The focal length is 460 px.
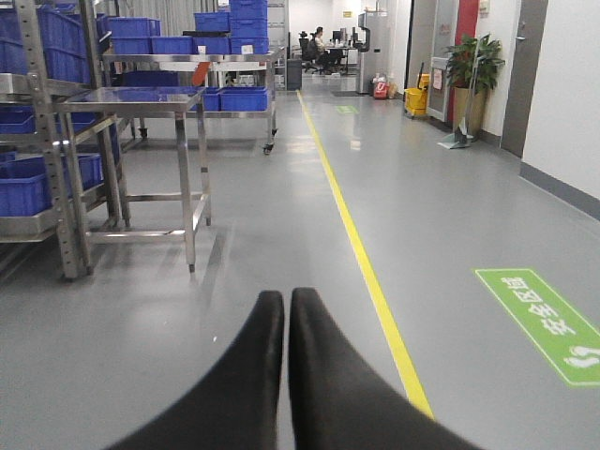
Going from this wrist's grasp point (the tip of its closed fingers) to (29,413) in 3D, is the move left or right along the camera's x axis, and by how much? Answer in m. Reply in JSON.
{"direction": "left", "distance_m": 0.748}

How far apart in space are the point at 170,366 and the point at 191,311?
310 mm

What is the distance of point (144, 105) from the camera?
1863 mm

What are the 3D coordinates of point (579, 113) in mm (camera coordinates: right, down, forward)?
(1732, -553, 2834)

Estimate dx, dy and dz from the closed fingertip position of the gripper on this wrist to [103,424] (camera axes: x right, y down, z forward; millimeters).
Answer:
(-524, 576, 1176)

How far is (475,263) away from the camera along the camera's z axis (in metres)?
2.193

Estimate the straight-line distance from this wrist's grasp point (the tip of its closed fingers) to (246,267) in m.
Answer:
2.059

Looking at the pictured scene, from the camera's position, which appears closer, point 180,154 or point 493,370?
point 493,370

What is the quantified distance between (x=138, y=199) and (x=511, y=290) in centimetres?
192.7

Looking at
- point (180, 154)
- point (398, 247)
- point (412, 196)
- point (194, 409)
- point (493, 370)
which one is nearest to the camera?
point (194, 409)

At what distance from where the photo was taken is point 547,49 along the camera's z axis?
3.153 metres

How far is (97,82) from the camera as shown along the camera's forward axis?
2334mm

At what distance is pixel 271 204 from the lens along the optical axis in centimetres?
294.1

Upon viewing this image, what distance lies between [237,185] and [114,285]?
4.797 ft

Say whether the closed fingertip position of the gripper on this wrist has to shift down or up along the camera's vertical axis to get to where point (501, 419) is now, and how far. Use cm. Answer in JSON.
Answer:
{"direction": "down", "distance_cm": 57.1}

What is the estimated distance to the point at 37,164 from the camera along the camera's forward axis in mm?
2141

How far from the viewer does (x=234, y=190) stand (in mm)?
3211

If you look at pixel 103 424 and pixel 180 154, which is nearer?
pixel 103 424

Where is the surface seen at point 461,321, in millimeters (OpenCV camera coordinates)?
(636, 436, 1762)

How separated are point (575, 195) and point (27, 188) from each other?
2972mm

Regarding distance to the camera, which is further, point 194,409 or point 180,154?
point 180,154

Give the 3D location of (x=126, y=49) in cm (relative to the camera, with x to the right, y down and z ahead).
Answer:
(-145.0, -136.3, 407.0)

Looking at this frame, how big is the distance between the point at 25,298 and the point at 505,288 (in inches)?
78.37

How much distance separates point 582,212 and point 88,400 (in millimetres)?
2786

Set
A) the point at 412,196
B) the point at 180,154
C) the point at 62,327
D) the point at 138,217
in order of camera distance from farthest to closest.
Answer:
the point at 412,196
the point at 138,217
the point at 180,154
the point at 62,327

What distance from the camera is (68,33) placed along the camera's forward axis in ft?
7.207

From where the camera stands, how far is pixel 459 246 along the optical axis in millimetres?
2375
